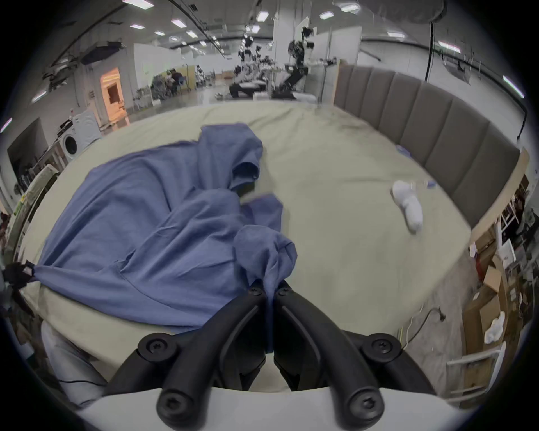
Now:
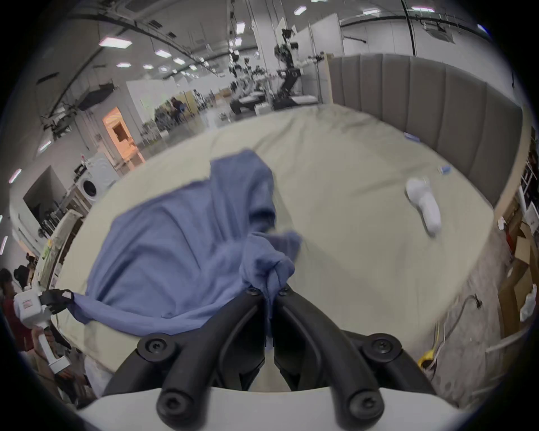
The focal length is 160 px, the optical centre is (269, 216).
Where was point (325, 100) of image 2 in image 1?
[325, 101]
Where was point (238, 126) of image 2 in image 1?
[234, 105]
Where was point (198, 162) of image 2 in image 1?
[188, 127]
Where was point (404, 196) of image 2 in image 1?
[389, 194]
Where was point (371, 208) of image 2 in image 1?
[356, 197]
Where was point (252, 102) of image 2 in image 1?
[251, 89]
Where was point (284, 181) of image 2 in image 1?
[273, 157]
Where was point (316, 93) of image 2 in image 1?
[317, 94]
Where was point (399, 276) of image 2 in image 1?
[380, 264]
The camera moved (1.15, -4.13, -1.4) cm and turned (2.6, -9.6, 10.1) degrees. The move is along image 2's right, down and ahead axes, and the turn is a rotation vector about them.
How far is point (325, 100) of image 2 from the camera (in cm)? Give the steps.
Match in image 1: (325, 101)
Lens distortion: too large to triangulate
Depth by eye ≈ 254.9 cm
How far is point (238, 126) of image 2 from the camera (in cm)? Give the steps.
Match in image 1: (234, 105)
Lens distortion: too large to triangulate
Depth by eye ≈ 79.9 cm
